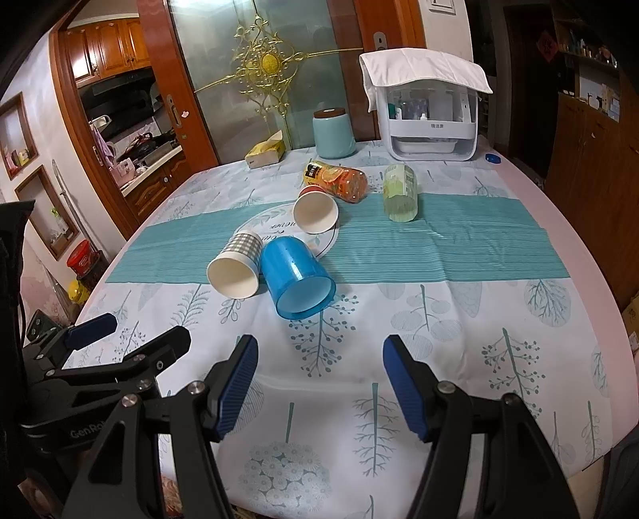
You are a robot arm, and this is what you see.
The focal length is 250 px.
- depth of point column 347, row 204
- approx. 44.8cm
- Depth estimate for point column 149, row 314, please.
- approx. 34.3cm
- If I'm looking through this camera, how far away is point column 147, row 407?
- approx. 6.5cm
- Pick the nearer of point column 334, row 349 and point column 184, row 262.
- point column 334, row 349
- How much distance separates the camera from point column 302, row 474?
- approx. 16.9cm
